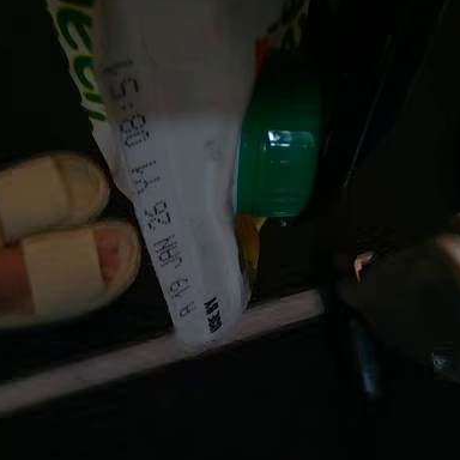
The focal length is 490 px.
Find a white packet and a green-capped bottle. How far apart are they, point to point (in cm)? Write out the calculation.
White packet: at (162, 163), depth ~ 7.0 cm
Green-capped bottle: at (279, 146), depth ~ 7.6 cm
Gap across the image ~ 1.8 cm
Depth gap = 7.6 - 7.0 = 0.6 cm
Straight-line distance = sqrt(gap across the image**2 + depth gap**2) = sqrt(1.8**2 + 0.6**2) = 1.9 cm
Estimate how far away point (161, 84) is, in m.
0.065
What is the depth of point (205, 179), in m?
0.074
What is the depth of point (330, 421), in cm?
54.4
